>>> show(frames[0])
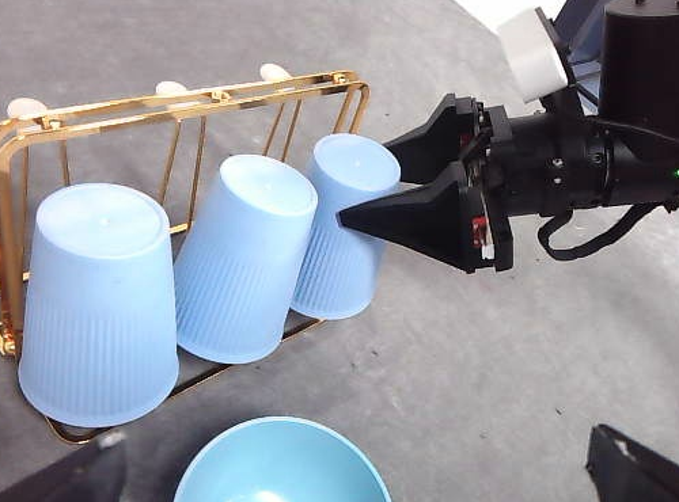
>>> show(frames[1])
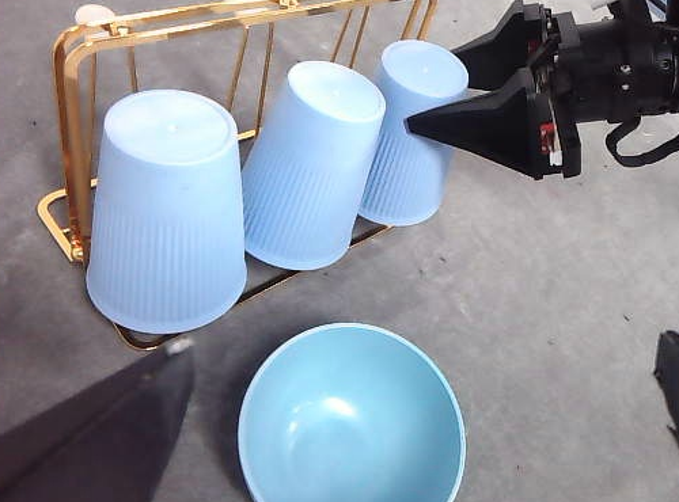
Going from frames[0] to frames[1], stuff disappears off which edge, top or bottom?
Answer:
Top
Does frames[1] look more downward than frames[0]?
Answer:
Yes
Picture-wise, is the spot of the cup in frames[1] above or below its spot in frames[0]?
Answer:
Above
